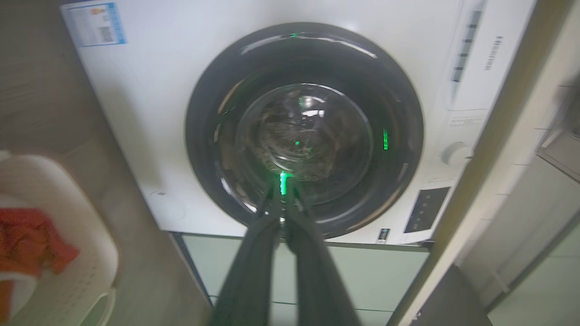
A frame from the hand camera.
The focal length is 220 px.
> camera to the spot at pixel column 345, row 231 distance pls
55.8 cm
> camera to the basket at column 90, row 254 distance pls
39.3 cm
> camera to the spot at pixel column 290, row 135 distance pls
48.9 cm
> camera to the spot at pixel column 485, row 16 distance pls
31.3 cm
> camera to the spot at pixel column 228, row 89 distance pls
41.9 cm
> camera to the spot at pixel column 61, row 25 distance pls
38.3 cm
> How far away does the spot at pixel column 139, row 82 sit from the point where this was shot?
48.1 cm
